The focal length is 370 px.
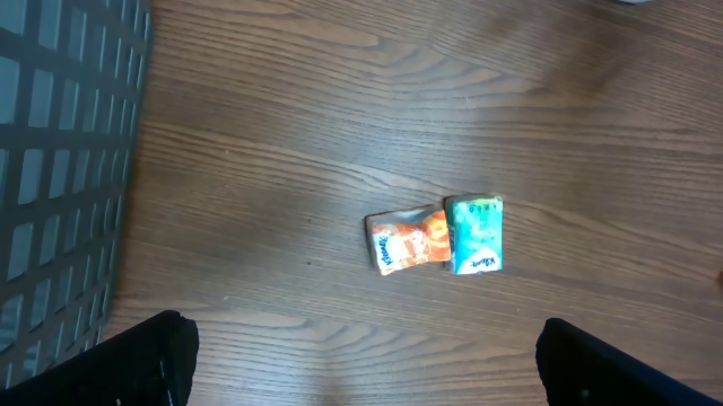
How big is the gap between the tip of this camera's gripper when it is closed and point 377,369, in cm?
32.5

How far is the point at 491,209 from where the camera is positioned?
0.352 metres

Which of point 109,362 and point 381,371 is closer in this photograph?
point 109,362

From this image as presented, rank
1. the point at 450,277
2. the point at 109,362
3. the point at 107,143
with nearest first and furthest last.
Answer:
the point at 109,362, the point at 107,143, the point at 450,277

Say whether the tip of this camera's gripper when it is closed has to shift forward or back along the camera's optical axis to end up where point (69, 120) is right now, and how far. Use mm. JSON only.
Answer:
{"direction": "forward", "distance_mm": 102}

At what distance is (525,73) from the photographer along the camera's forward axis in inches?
14.59

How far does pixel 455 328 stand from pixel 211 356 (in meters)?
0.252

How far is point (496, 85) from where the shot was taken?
36.7cm

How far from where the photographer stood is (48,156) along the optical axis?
0.601ft

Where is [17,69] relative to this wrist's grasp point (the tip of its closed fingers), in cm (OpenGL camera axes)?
(-14.3, 9.0, -5.6)

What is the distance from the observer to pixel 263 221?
35.1cm

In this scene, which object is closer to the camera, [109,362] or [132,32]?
[109,362]

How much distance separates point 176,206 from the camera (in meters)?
0.338

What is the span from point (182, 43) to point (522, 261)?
397mm

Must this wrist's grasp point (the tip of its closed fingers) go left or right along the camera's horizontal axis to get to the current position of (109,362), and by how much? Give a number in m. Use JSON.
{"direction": "left", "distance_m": 0.047}

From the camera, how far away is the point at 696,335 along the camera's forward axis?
44.4 centimetres

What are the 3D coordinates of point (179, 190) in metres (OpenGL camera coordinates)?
(-0.170, 0.013, -0.336)

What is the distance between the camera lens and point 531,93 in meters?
0.374

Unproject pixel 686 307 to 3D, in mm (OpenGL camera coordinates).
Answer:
(388, -124, -437)

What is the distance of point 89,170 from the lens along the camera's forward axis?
9.09 inches

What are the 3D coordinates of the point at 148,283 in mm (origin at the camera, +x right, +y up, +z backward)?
(-203, -75, -343)

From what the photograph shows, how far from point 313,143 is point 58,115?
0.196m

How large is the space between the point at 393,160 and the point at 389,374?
22.7 cm

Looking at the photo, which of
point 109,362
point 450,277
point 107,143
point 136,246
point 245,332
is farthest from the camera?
point 450,277

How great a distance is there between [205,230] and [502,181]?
0.299 metres

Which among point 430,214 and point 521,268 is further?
point 521,268

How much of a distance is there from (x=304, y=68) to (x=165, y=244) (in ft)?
0.685
